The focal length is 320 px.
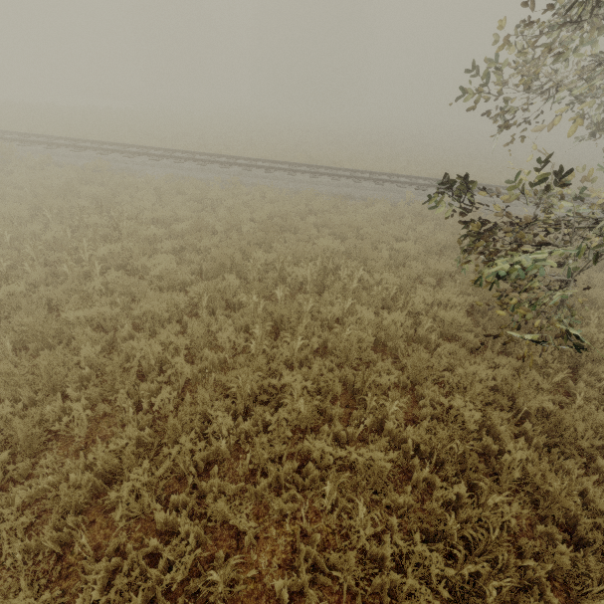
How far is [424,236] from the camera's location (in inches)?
453

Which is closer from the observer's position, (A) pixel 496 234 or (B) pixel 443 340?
(A) pixel 496 234

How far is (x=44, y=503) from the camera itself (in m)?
3.49

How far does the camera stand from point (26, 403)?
4490 mm

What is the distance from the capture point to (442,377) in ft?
19.2

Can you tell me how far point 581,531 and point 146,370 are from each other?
250 inches

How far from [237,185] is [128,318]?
8.78 meters

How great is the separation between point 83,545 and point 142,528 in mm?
593

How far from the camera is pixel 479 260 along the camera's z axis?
9.71 m

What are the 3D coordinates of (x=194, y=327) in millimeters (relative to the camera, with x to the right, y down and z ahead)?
(-1952, 475, 5781)

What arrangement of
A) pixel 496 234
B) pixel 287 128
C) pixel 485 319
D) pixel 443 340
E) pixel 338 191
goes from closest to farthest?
pixel 496 234
pixel 443 340
pixel 485 319
pixel 338 191
pixel 287 128

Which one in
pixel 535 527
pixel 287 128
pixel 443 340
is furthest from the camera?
pixel 287 128

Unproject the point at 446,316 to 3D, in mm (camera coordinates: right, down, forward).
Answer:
(3115, 327, 6870)

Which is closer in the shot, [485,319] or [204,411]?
[204,411]

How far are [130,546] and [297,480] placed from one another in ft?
6.31

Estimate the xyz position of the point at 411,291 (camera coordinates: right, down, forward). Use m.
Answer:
(2.74, -0.27, 7.98)

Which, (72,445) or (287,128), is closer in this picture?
(72,445)

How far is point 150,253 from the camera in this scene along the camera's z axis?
816 centimetres

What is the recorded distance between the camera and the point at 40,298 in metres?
6.48
